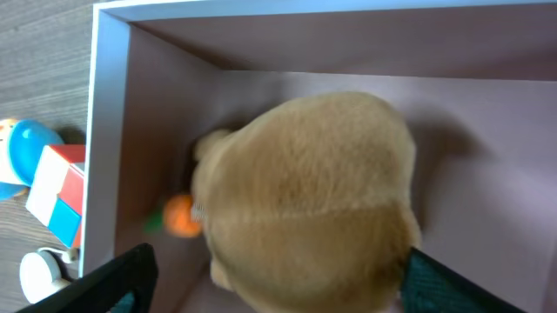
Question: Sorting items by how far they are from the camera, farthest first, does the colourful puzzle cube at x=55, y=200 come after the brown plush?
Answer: no

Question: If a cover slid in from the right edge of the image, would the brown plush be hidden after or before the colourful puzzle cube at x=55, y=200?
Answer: before

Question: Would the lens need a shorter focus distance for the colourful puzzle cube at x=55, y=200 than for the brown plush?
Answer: no

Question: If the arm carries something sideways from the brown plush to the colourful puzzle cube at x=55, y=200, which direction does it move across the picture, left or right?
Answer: left

